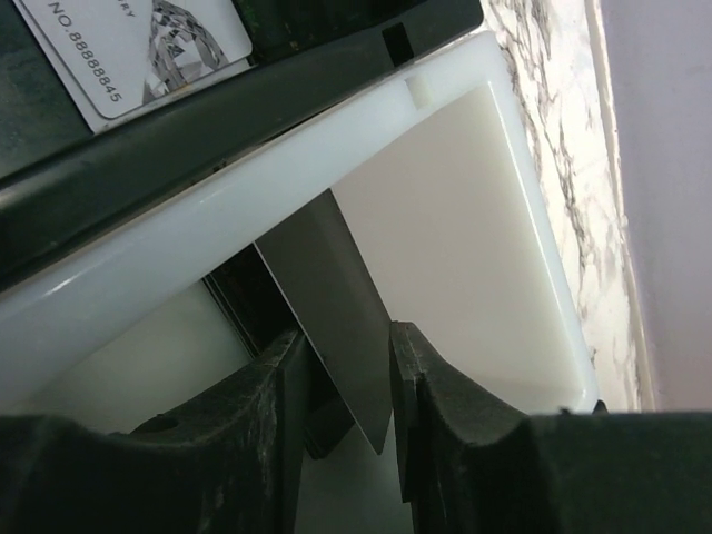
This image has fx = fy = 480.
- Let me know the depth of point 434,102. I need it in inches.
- Roughly 4.0 in.
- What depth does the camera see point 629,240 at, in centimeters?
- Roughly 40.3 cm.
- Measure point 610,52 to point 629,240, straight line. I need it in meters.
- Roughly 0.154 m.
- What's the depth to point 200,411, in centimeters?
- Roughly 8.0 cm.
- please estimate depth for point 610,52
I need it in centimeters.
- Roughly 37.0 cm.
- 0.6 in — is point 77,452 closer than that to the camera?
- No.
